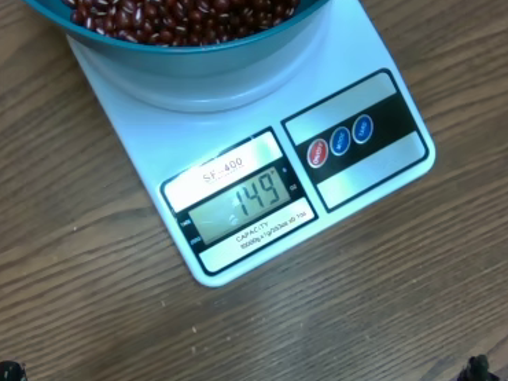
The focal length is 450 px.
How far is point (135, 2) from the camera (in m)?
0.20
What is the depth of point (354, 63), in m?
0.24
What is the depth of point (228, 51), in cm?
16.1
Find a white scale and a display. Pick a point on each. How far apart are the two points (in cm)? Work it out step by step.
White scale: pixel (268, 146), depth ~ 23.7 cm
Display: pixel (256, 196), depth ~ 23.7 cm
Offset in the image plane ~ 2.7 cm
Depth offset = 23.7 - 23.7 = 0.0 cm
Total distance = sqrt(offset in the image plane**2 + depth offset**2) = sqrt(2.7**2 + 0.0**2) = 2.7 cm
